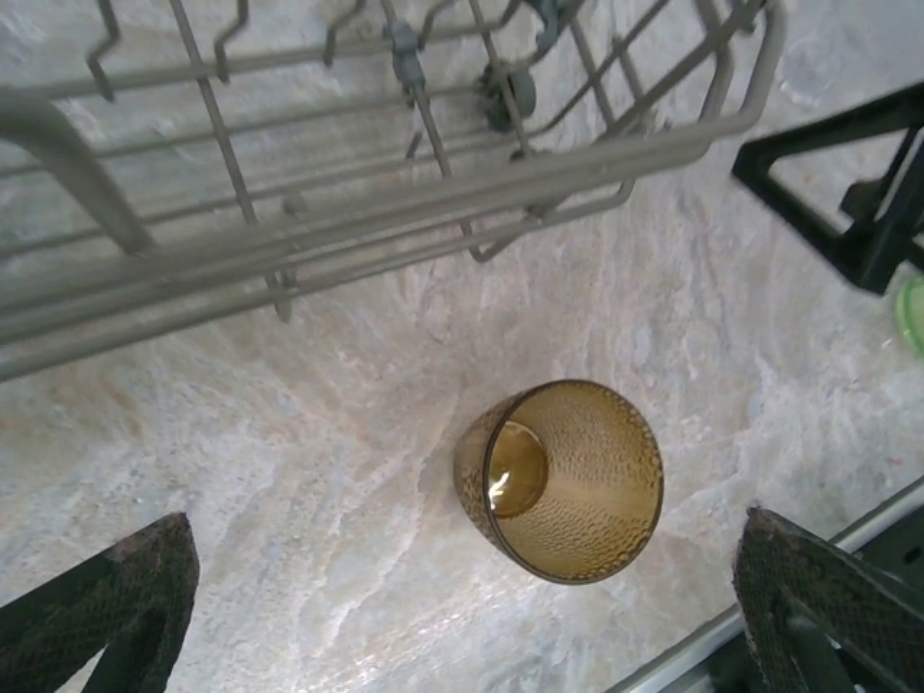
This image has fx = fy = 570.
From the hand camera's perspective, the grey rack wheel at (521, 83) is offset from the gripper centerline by 62 mm up.
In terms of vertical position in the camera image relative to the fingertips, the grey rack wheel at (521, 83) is further up.
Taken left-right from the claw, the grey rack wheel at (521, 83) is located 28 mm right.
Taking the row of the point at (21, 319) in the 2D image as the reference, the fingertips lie below it.
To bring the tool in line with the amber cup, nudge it right.
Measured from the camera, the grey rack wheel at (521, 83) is 276 mm away.
